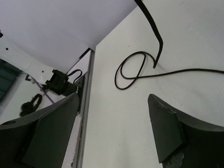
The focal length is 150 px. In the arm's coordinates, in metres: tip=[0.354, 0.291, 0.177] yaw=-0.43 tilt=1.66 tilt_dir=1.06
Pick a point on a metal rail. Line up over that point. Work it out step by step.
Metal rail: pixel (86, 101)
Spot straight below the gripper: (181, 143)
Offset right in the image ≈ -0.320 m
Offset up in the image ≈ 0.256 m
Image right, in the arm's axes = (cos(yaw), sin(yaw)) = (cos(-0.43), sin(-0.43)) = (0.909, -0.417)
Image up, in the arm's axes = (-sin(yaw), cos(yaw)) = (0.417, 0.909)
Move = offset right × image right + offset up × image up = -0.320 × (0.909, -0.417) + 0.256 × (0.417, 0.909) = (-0.184, 0.366) m
Goal = tip + move = (0.354, 0.291) + (-0.184, 0.366) = (0.170, 0.657) m
Distance to move = √((-0.184)² + 0.366²) = 0.410 m
Lined up already (within 0.02 m)? 0.410 ≥ 0.02, so no
